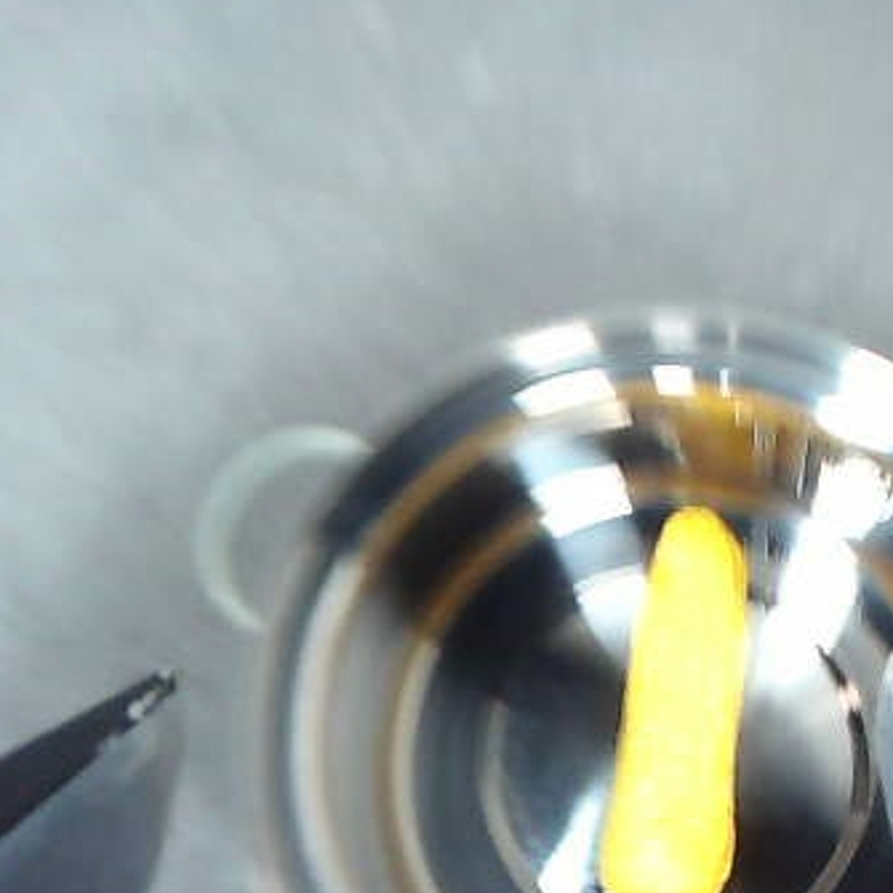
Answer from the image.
The up/down move of the end effector in its own frame that lines it up with the yellow corn is 6.1 in down.
Lining my fingers up with the yellow corn takes a sideways move of 1.4 in to the right.
Along the gripper's pointing direction, the yellow corn lies ahead of the fingertips by 7.8 in.
